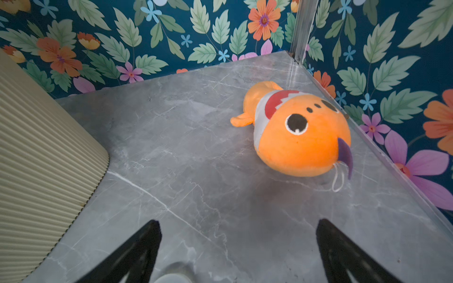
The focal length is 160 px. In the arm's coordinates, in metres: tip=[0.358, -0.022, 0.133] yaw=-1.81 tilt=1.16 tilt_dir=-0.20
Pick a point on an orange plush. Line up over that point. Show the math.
Orange plush: pixel (299, 137)
Going straight down, the gripper lands at: (244, 254)
Gap right in the image: about 0.067 m
Gap up in the image: about 0.088 m
Image right, in the arm's axes = (cos(yaw), sin(yaw)) = (cos(-1.81), sin(-1.81)) = (-0.237, -0.972)
Image up, in the arm's axes = (-sin(yaw), cos(yaw)) = (0.972, -0.237)
Move = gap right * image right + gap up * image up = 0.067 * (-0.237, -0.972) + 0.088 * (0.972, -0.237) = (0.070, -0.086) m
Target = tip + move = (0.358, -0.022) + (0.070, -0.086) = (0.428, -0.108) m
Length of the move = sqrt(0.070^2 + (-0.086)^2) = 0.111 m
Already lined up (within 0.02 m)? 0.111 >= 0.02, so no
